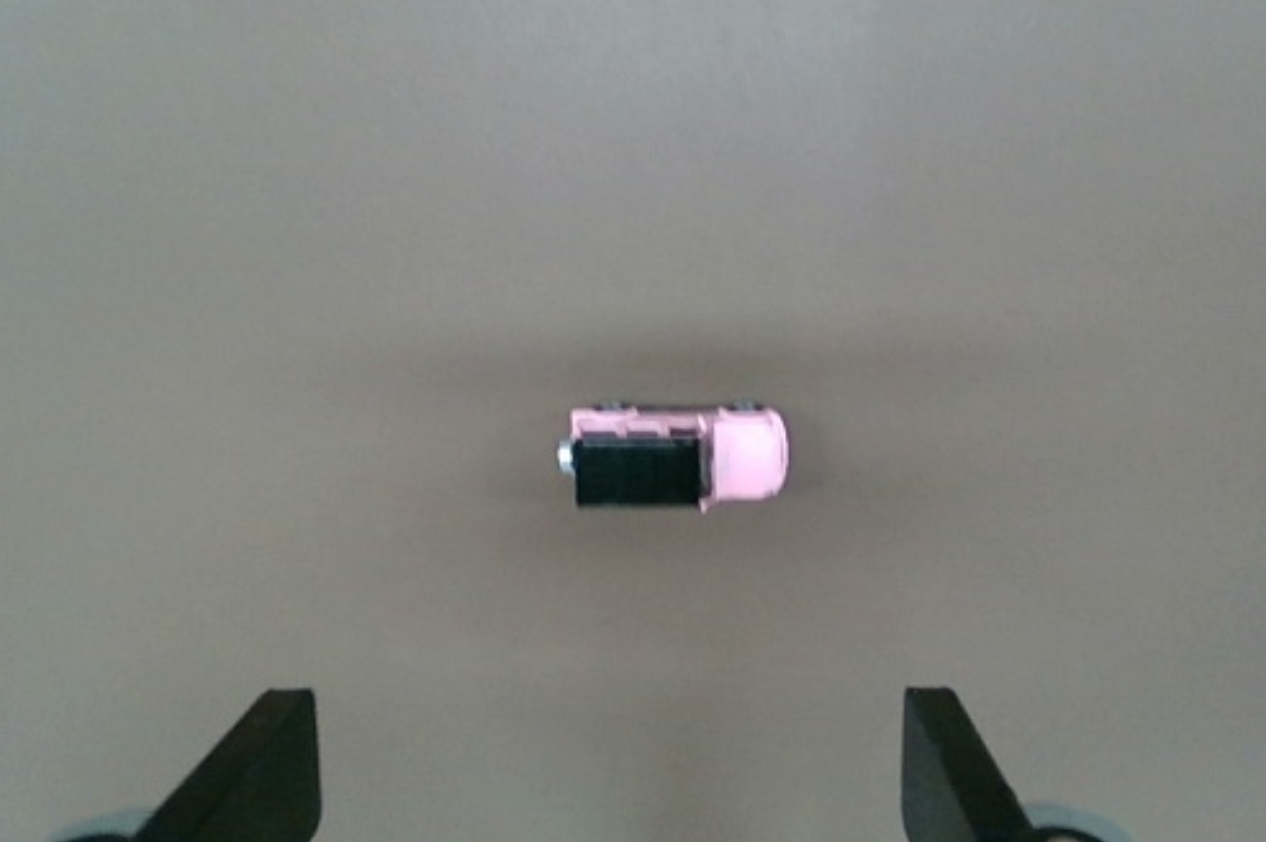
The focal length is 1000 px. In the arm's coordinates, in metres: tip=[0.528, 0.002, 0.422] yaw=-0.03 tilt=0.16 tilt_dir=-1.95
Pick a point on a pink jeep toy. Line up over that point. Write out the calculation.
Pink jeep toy: at (630, 453)
Going straight down, the gripper lands at: (698, 267)
Error right in the image ≈ -0.037 m
Error up in the image ≈ -0.095 m
Image right, in the arm's axes = (cos(yaw), sin(yaw)) = (cos(-0.03), sin(-0.03)) = (1.000, -0.030)
Image up, in the arm's axes = (-sin(yaw), cos(yaw)) = (0.030, 1.000)
Move = error right × image right + error up × image up = -0.037 × (1.000, -0.030) + (-0.095) × (0.030, 1.000) = (-0.040, -0.094) m
Target = tip + move = (0.528, 0.002) + (-0.040, -0.094) = (0.488, -0.092) m
Length of the move = √((-0.040)² + (-0.094)²) = 0.102 m
Lined up to begin with (within 0.02 m)? 0.102 ≥ 0.02, so no
